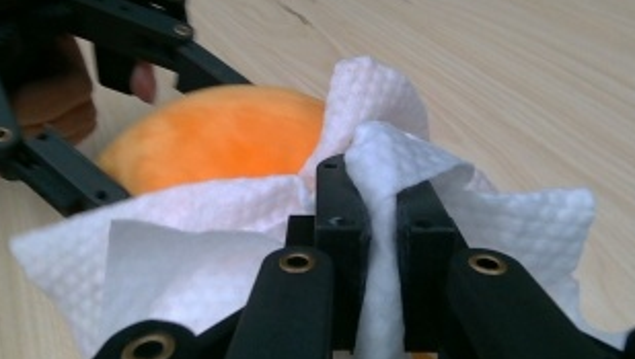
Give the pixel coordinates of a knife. I can't answer that: there isn't a knife in the photo.
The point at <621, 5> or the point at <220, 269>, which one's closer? the point at <220, 269>
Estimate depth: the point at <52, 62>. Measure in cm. 18.9 centimetres
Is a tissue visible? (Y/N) Y
